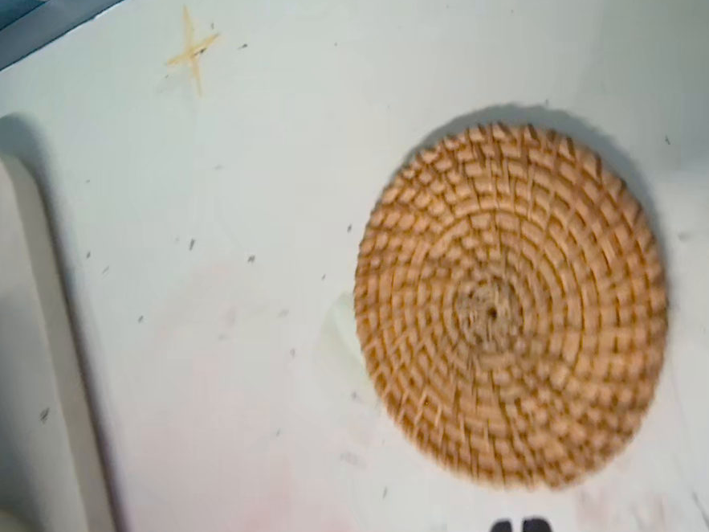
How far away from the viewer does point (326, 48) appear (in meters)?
0.208

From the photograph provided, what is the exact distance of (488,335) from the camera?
16.9 centimetres

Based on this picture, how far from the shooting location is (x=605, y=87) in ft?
0.473

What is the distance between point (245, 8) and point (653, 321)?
19.1 centimetres

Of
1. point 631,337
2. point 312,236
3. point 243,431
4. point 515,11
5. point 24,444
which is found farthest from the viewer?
point 24,444

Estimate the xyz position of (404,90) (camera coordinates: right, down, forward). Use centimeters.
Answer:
(1.8, -5.7, 18.8)

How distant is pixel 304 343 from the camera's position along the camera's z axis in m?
0.222

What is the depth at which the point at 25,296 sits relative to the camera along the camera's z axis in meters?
0.333

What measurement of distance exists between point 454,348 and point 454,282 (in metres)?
0.020

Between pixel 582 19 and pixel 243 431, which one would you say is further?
pixel 243 431

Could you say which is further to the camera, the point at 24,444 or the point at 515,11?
the point at 24,444

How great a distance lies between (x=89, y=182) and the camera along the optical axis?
300 millimetres

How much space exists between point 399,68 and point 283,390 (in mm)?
123

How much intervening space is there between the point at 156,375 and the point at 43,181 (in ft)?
0.378

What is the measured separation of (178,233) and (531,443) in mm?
173

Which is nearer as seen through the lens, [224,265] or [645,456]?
[645,456]

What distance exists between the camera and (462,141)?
171 millimetres

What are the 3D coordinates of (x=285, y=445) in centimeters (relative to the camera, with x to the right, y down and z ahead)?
(-2.3, 6.5, 23.2)

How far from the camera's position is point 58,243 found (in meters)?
0.318

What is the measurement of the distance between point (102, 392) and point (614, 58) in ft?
0.885

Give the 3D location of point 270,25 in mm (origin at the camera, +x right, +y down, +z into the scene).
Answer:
(-29, -87, 224)

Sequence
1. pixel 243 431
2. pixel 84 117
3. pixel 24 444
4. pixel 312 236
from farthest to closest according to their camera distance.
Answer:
pixel 24 444 > pixel 84 117 > pixel 243 431 > pixel 312 236

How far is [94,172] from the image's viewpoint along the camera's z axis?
0.975 ft
